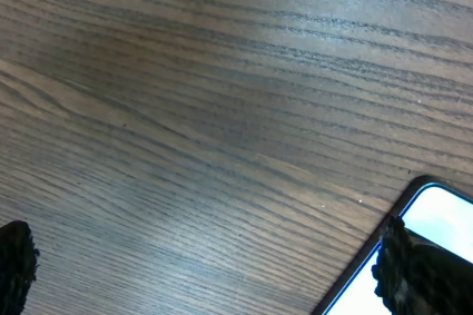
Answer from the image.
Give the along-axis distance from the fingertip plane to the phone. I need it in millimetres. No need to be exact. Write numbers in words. seventy millimetres
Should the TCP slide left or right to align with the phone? right
